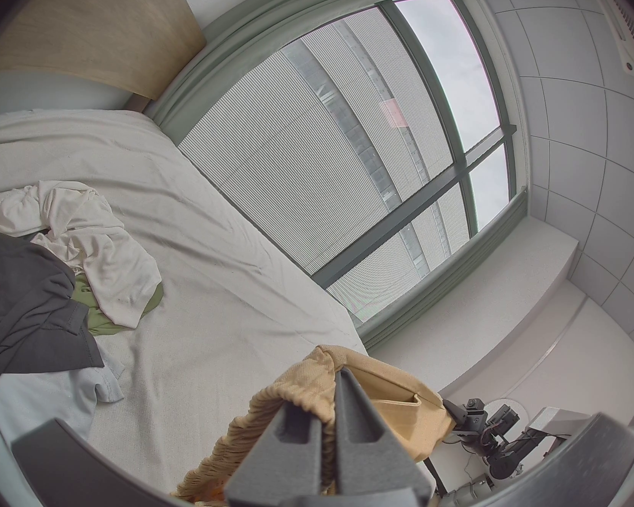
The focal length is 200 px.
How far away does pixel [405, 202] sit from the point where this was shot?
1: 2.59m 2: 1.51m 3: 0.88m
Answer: 2: 1.51m
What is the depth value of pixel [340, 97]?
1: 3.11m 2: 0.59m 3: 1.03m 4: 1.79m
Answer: 3: 1.03m
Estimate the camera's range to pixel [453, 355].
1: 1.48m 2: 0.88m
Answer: 1: 1.48m
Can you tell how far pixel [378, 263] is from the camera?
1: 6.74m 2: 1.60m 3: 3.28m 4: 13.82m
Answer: 2: 1.60m
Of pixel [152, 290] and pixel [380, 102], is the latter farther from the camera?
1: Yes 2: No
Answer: 1: Yes
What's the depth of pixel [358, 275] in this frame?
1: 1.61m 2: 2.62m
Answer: 1: 1.61m
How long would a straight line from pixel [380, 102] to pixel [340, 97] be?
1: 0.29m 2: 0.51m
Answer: 1: 0.29m
